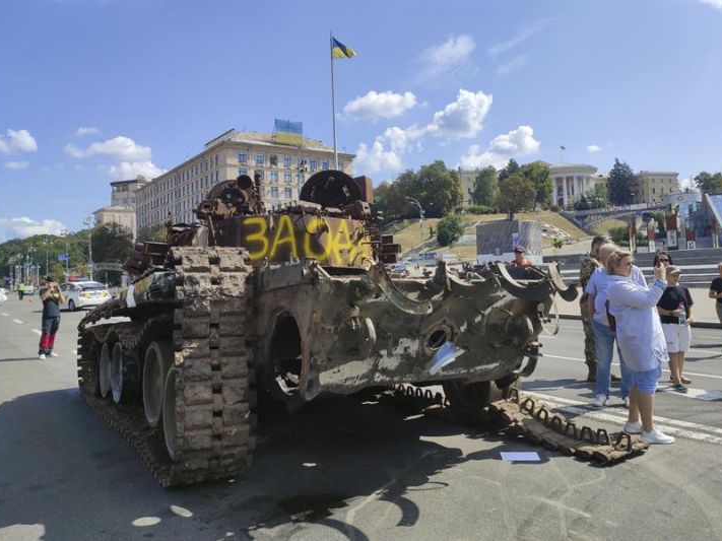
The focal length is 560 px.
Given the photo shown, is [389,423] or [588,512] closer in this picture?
[588,512]

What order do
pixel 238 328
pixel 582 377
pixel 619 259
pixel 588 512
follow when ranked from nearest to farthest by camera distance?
pixel 588 512 → pixel 238 328 → pixel 619 259 → pixel 582 377

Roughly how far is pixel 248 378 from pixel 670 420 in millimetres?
4382

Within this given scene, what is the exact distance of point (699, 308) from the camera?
17.9 meters

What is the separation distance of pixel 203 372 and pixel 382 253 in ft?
10.6

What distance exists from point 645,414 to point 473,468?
175cm

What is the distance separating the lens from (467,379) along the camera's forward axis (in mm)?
4755

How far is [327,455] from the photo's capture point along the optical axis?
16.5 ft

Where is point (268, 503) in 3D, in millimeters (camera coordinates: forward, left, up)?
(3991, 649, -1643)

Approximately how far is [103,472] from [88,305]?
81.3ft

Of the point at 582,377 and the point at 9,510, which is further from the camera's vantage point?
the point at 582,377

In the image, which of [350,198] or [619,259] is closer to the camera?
[619,259]

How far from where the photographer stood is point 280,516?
3778 millimetres

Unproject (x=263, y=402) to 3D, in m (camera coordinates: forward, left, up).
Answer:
(6.09, 1.04, -1.42)

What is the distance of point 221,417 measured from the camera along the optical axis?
161 inches

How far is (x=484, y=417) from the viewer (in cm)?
565

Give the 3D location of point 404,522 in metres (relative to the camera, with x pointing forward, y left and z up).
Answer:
(3.62, -0.28, -1.62)

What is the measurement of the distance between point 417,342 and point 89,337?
6024mm

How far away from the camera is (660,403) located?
6482 millimetres

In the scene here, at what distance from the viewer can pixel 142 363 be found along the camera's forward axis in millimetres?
6096

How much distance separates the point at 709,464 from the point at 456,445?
2.05 meters

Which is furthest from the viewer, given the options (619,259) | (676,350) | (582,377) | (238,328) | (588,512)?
(582,377)

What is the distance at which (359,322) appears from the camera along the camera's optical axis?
3815mm
